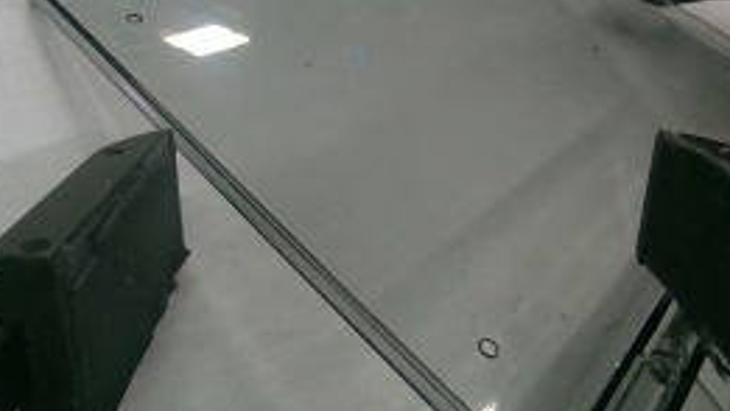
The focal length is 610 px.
**Range to the spot at (x=683, y=216) (cm)? Number only.**
8.7

**Tell which is farther away: the spot at (x=370, y=353) or the spot at (x=409, y=166).**
spot at (x=409, y=166)

**Has the spot at (x=446, y=138) got more than 40 centimetres of space between it and the camera?**
No

**Let me know the depth of the spot at (x=85, y=230). Report lengths in cm. Number only.**
6.3

**How far away does the spot at (x=446, y=183) sit from the point where this was shot (cm)? Number only.**
15.2

**Camera distance of the spot at (x=440, y=275) (cm)? Number only.**
13.8

**Give me the direct distance from the spot at (x=446, y=183) to the spot at (x=683, y=216). Report lengths in cm. Number only.**
7.0

**Tell me how far it is between the spot at (x=409, y=166) and the spot at (x=85, y=230). Report lengths in cm. Number only.**
9.5

